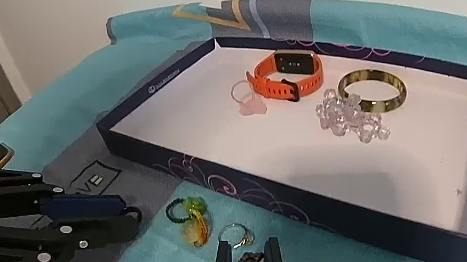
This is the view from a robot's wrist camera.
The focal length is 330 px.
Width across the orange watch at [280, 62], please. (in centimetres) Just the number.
7.3
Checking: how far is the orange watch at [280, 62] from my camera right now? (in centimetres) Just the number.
32.0
